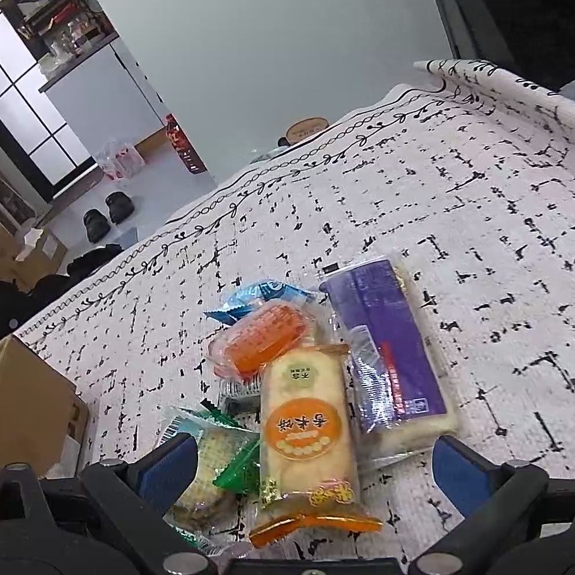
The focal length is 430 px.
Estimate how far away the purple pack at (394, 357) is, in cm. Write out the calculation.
Actual size: about 3.9 cm
Endpoints: (353, 369), (428, 348)
Size in pixels = sqrt((428 - 353)^2 + (369 - 348)^2) = 78 px
Distance = focal length * actual size / size in pixels = 430 * 3.9 / 78 = 21.5 cm
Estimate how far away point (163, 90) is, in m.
1.152
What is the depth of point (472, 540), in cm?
6.2
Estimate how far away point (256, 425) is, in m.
0.252
